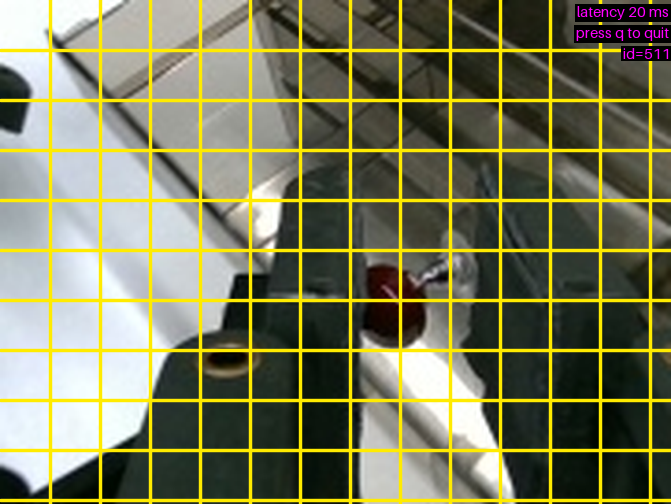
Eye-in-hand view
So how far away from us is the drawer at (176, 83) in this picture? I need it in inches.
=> 9.6 in.
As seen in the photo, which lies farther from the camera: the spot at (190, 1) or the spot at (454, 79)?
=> The spot at (190, 1).
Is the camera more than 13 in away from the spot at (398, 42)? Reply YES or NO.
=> NO.
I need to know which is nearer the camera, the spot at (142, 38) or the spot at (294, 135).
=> The spot at (142, 38).
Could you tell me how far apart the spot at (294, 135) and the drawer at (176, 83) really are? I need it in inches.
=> 2.6 in.
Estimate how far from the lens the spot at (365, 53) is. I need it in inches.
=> 8.6 in.
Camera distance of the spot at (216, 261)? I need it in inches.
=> 11.2 in.
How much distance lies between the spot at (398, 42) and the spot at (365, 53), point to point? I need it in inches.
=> 0.7 in.
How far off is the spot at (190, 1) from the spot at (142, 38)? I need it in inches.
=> 0.7 in.
